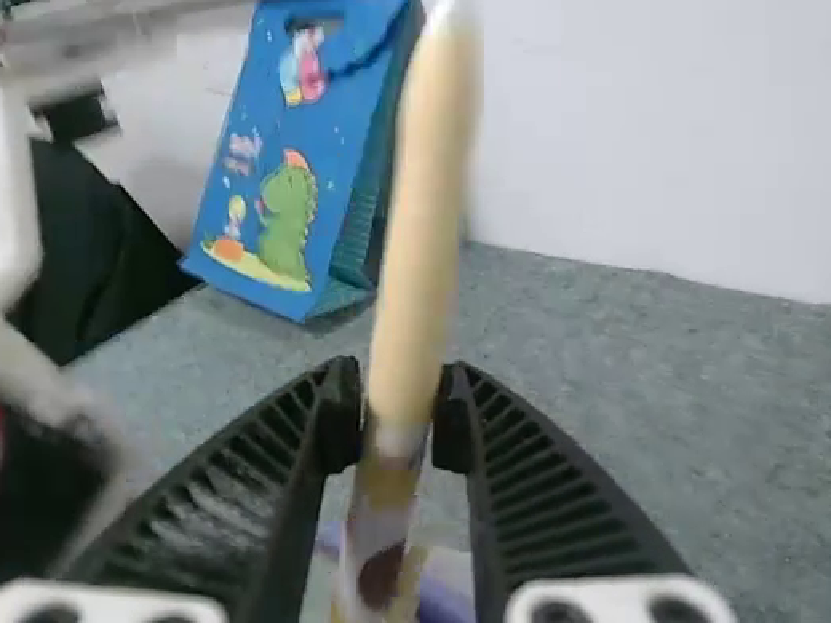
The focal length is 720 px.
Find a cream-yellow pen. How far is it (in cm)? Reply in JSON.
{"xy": [417, 256], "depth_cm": 11.2}
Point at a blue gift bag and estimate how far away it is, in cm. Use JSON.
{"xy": [304, 160], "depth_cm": 58.8}
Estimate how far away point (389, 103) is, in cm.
55.5
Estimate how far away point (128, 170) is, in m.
1.024
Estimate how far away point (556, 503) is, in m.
0.090
